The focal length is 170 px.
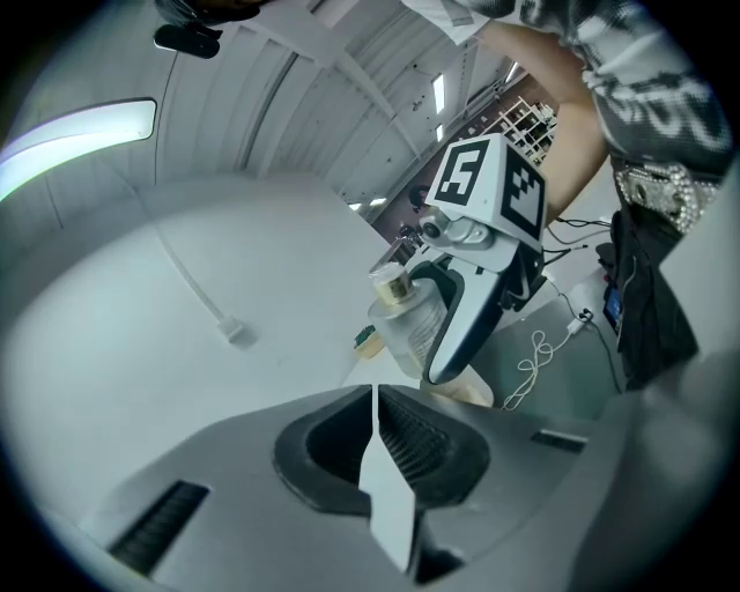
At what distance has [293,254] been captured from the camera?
1128 mm

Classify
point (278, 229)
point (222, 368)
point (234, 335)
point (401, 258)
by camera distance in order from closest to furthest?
1. point (222, 368)
2. point (234, 335)
3. point (278, 229)
4. point (401, 258)

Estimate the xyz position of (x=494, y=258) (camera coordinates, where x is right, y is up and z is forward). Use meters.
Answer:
(0.085, 0.026, 0.104)

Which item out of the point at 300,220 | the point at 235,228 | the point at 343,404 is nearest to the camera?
the point at 343,404

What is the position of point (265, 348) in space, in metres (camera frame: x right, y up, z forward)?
(-0.493, -0.247, 0.720)

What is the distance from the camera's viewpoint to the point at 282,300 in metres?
0.908

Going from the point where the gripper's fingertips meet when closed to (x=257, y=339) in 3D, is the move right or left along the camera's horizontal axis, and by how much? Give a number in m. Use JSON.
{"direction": "left", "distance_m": 0.539}

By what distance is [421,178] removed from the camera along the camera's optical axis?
15.281 ft

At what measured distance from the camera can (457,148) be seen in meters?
0.109

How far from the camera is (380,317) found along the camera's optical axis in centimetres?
14.3

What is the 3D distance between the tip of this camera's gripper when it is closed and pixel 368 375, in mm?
690

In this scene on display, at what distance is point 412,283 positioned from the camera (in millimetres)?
149

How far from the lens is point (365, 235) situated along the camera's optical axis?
1994 mm

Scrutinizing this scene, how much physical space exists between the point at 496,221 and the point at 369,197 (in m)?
5.245

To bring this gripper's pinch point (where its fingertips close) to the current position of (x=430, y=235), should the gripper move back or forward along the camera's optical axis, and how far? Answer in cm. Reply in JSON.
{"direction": "forward", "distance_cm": 4.4}

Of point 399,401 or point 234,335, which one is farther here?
point 234,335

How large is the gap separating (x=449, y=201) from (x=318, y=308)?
3.293 feet

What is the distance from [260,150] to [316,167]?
1.099m

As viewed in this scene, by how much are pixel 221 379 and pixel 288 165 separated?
7.367 ft

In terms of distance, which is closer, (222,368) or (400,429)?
(400,429)

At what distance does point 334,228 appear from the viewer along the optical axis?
1.654m

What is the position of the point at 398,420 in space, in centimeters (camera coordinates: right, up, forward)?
(1.5, -6.8, 8.3)

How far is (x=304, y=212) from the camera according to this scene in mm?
1481

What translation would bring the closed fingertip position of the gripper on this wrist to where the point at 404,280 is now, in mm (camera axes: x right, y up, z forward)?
(19, 66, 34)

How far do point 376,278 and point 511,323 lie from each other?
150.6cm

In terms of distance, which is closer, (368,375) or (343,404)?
(343,404)

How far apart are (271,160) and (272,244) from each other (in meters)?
0.927
